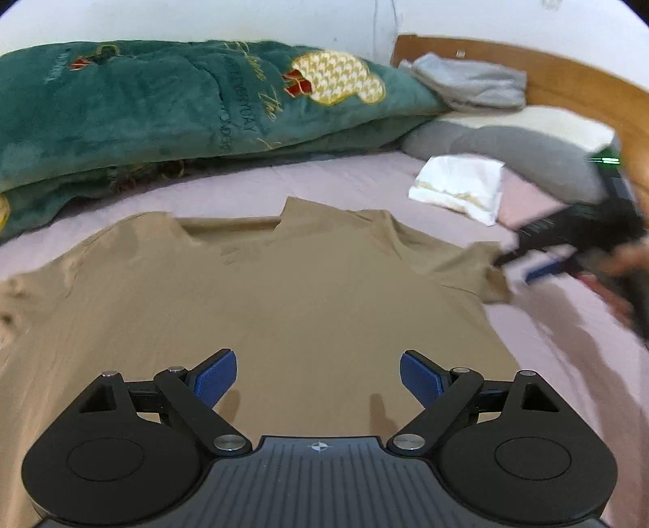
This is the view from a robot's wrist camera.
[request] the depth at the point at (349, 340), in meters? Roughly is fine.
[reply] 0.24 m
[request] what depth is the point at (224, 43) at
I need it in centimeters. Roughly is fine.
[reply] 52 cm
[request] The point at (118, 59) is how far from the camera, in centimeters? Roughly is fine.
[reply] 38 cm
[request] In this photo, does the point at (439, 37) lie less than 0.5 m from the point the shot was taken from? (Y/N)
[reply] N
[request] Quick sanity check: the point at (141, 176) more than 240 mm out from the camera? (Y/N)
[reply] Y
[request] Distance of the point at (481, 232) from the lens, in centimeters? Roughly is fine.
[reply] 46 cm
